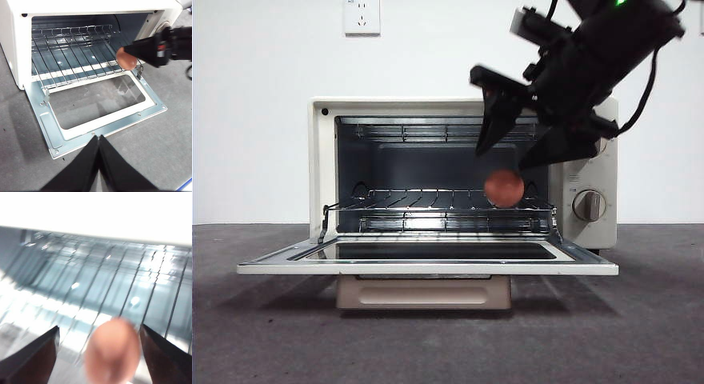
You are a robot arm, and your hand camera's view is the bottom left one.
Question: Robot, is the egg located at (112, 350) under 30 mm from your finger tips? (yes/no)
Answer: yes

